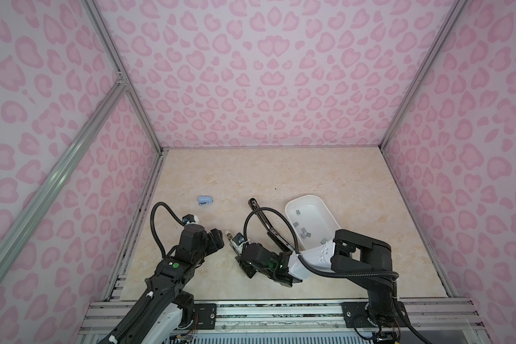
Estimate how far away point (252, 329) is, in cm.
72.9
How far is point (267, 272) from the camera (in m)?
0.70
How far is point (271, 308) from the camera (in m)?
0.77
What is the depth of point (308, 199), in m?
0.96
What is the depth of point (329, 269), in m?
0.53
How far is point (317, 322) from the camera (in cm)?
73.9
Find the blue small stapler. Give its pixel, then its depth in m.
(203, 200), 1.004 m
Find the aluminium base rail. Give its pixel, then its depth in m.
(232, 315), 0.759 m
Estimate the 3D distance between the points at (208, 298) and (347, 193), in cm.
70.4
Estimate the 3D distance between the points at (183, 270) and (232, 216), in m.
0.42
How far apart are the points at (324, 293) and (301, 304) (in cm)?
8.8
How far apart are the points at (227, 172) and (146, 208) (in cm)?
39.1
